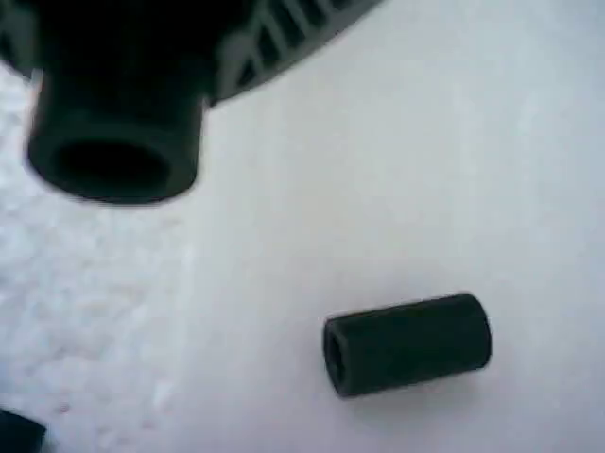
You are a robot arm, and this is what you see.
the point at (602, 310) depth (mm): 235
